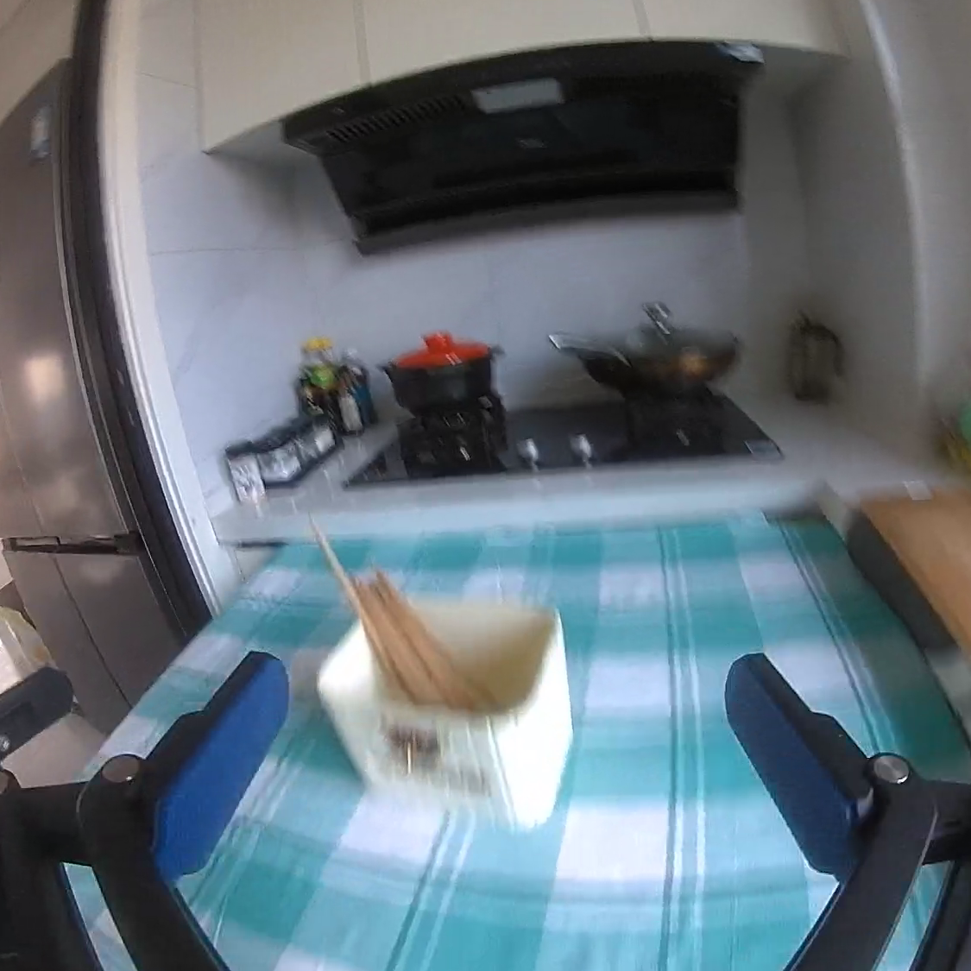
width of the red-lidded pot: 201 mm
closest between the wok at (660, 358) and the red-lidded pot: The wok
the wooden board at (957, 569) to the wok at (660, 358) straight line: 570 mm
